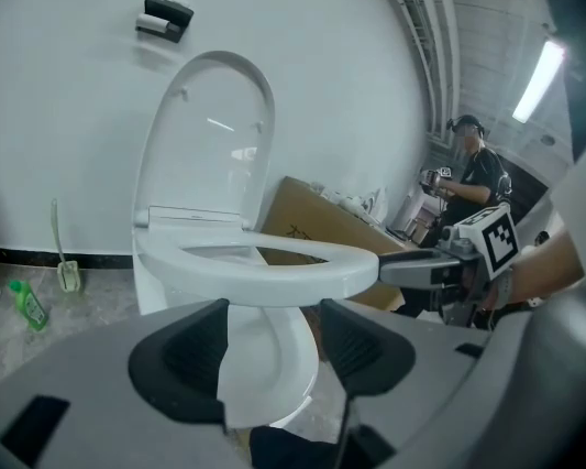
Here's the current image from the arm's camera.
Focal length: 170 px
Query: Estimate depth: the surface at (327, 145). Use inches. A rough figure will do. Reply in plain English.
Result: In camera coordinates, the surface at (327, 145) has a depth of 40 in.
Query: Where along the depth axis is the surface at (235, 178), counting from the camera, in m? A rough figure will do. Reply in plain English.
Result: The camera is separated from the surface at (235, 178) by 0.51 m.
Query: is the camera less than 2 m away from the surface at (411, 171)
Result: Nope
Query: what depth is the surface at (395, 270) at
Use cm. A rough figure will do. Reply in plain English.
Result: The surface at (395, 270) is at a depth of 18 cm.
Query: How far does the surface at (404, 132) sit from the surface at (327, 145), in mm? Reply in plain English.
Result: The real-world distance between the surface at (327, 145) and the surface at (404, 132) is approximately 1517 mm.
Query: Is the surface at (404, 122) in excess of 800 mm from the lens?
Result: Yep
